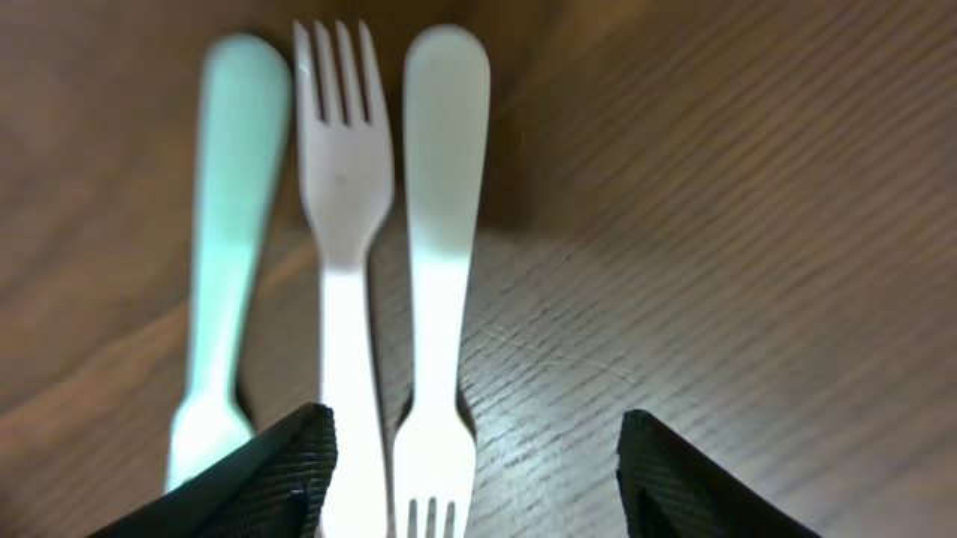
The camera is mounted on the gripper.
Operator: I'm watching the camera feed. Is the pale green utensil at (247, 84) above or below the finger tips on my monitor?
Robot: above
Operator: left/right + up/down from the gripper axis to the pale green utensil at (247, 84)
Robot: left: 0.063 m and up: 0.062 m
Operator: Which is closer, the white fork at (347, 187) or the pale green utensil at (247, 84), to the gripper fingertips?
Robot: white fork
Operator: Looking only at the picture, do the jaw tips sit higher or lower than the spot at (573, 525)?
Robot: higher
